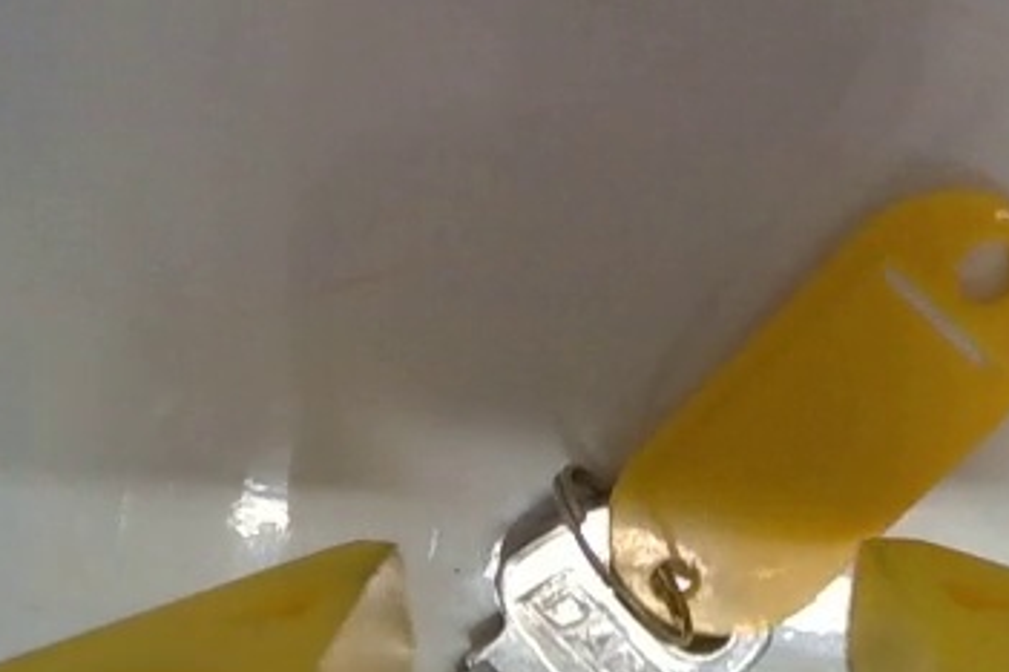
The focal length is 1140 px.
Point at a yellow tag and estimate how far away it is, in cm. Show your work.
Position in the image: (927, 328)
Opposite edges: (758, 330), (921, 492)
Apparent span = √((921 − 758)² + (492 − 330)²) = 230 px
Real span ≈ 2.1 cm
Distance = focal length × real span ÷ apparent span = 1140 × 2.1 ÷ 230 = 10.4 cm
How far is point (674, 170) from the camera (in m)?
0.096
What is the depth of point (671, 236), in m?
0.098
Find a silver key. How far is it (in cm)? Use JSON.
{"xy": [567, 653], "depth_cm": 10.8}
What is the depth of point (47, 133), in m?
0.097
